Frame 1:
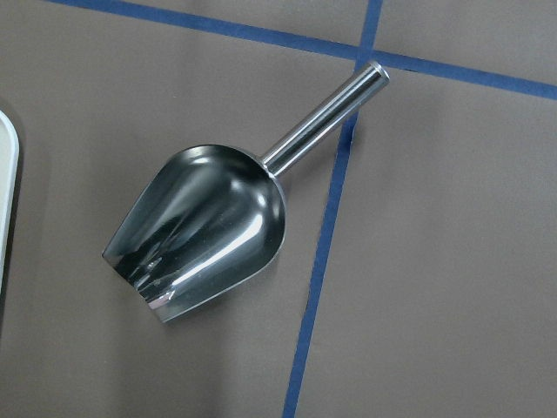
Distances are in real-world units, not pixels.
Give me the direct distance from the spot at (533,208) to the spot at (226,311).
249 mm

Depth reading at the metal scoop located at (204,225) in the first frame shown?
282 mm

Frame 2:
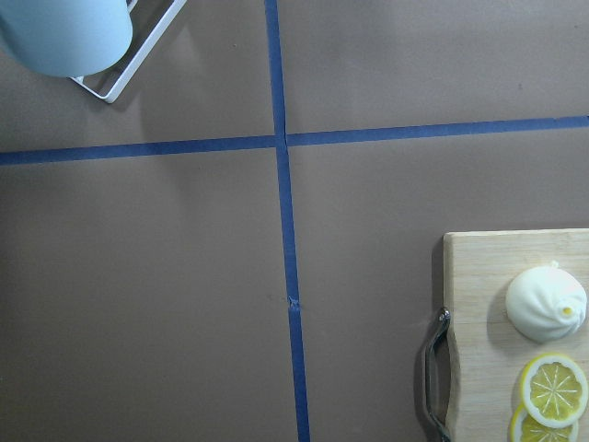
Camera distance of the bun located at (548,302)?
317 mm

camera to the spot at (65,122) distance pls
340 mm

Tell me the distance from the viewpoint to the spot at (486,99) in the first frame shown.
298 mm

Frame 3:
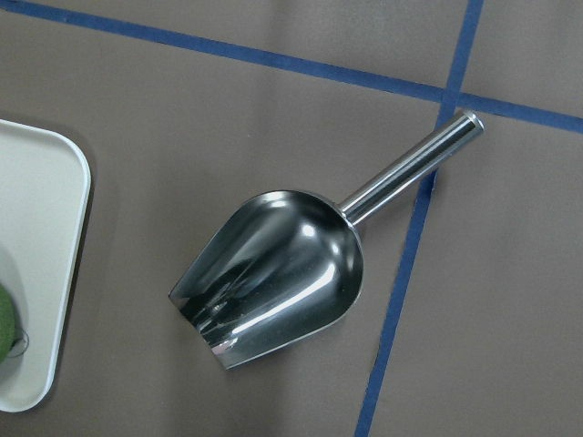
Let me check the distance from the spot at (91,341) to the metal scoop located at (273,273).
162 mm

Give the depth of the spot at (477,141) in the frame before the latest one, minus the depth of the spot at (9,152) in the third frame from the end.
61 mm

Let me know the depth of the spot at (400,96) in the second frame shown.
357 mm

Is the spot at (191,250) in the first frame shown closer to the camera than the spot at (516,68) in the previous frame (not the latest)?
yes

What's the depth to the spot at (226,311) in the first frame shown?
317 mm

